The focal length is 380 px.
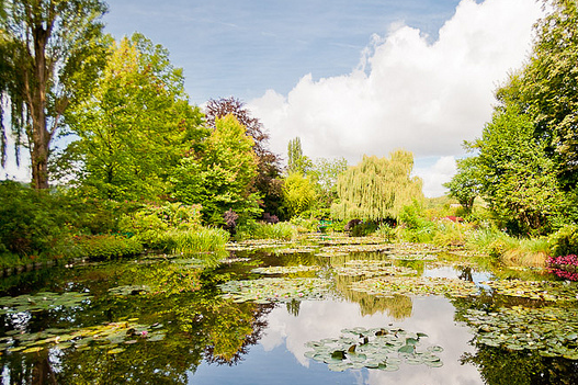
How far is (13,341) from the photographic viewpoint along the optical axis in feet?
18.0

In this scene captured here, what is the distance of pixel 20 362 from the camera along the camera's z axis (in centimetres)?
476

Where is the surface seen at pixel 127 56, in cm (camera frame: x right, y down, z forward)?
(-622, -573, 1964)

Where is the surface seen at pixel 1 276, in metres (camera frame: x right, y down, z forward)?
(-6.23, 2.10, 11.06)

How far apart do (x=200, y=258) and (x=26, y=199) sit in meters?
4.86

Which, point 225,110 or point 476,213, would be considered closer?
point 476,213

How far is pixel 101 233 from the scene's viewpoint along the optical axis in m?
16.7

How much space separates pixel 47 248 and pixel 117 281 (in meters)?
3.99

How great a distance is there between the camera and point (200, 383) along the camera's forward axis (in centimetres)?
400

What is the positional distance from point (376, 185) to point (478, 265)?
11334mm

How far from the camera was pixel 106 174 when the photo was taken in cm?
1606

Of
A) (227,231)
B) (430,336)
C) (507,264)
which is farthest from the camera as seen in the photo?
(227,231)

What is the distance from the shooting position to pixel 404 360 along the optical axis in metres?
3.86

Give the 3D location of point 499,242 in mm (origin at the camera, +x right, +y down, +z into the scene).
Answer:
(7243, 1713, 11283)

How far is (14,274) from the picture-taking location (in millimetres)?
11535

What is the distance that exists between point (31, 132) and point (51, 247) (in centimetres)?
388

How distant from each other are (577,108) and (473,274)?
6674mm

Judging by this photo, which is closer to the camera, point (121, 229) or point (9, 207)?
point (9, 207)

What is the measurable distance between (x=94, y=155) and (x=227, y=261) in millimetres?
6156

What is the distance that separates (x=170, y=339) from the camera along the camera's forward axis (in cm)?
536

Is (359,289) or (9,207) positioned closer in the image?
(359,289)

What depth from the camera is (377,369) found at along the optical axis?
381 cm

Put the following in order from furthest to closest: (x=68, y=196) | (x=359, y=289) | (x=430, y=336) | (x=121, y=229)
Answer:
(x=121, y=229), (x=68, y=196), (x=359, y=289), (x=430, y=336)
